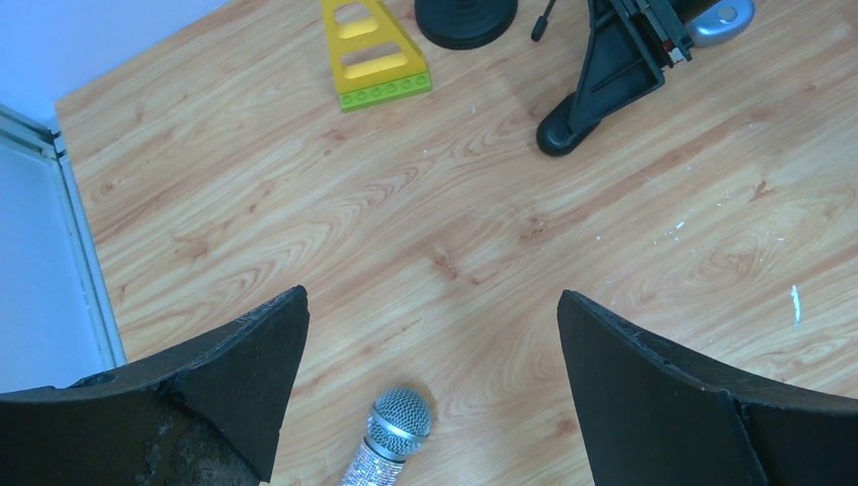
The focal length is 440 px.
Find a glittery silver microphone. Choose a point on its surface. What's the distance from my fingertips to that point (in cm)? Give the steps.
Where the fingertips would meet: at (432, 298), depth ≈ 14.9 cm
Glittery silver microphone: at (401, 415), depth ≈ 33.2 cm
Forward = object depth - fingertip depth = 33.2 - 14.9 = 18.3 cm
Right of the fingertips ≈ -2.6 cm
Down from the fingertips ≈ 11.0 cm
Distance = √(forward² + right² + down²) = √(18.3² + (-2.6)² + 11.0²) = 21.5 cm
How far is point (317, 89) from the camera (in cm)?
47.5
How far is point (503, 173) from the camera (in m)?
0.42
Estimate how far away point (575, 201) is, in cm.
40.0
